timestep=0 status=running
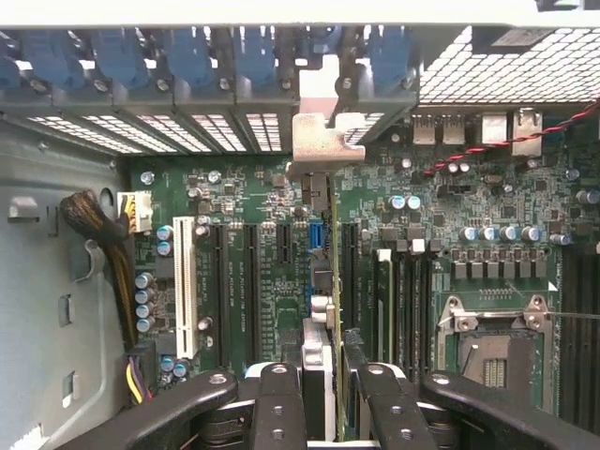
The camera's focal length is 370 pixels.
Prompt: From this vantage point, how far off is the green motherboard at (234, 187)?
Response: 23.2cm

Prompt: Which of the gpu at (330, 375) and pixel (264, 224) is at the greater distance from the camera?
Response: pixel (264, 224)

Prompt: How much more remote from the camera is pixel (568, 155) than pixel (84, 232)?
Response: 7.1cm

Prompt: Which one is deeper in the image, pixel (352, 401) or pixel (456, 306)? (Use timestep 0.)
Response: pixel (456, 306)

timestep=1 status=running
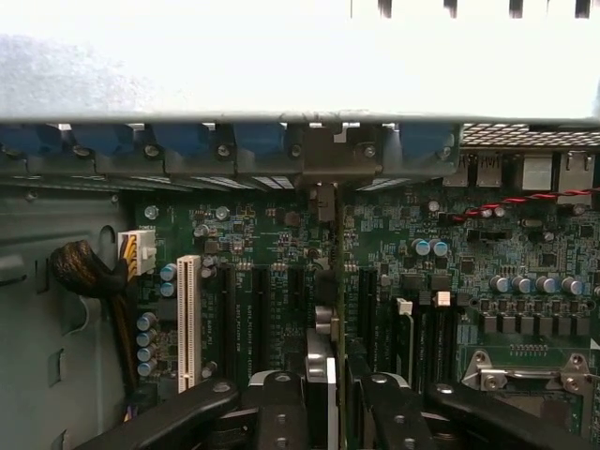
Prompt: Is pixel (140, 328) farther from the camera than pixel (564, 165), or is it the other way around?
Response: pixel (140, 328)

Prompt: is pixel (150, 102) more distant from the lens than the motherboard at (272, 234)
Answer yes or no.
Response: no

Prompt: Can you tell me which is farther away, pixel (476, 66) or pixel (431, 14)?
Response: pixel (431, 14)

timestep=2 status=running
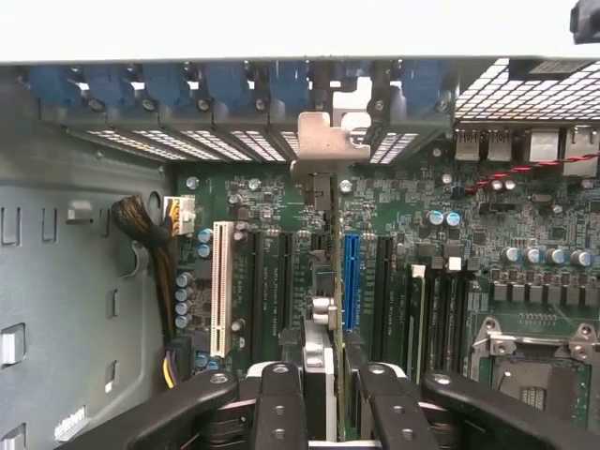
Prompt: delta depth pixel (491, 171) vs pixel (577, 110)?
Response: 5.3cm

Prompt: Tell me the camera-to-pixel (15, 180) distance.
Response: 13.0cm

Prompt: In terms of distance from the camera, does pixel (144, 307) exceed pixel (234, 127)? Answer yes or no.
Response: yes

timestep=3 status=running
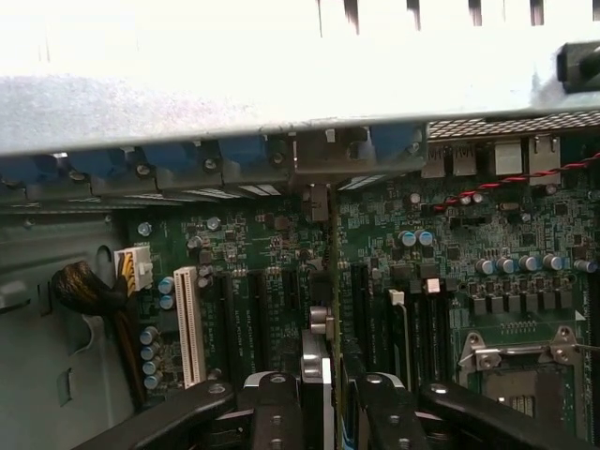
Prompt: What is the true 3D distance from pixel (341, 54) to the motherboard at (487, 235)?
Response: 18.9cm

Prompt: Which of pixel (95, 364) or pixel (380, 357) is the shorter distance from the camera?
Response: pixel (95, 364)

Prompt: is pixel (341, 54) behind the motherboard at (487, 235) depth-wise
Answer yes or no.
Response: no

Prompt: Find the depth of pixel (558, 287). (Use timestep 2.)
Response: 21.8cm

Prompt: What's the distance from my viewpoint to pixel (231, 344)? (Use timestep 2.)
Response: 24.5cm

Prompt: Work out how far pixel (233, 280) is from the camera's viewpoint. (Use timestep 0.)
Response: 23.4cm

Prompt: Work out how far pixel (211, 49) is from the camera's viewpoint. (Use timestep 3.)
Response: 6.9cm

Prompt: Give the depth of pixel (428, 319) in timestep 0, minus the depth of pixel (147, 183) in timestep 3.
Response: 12.2cm

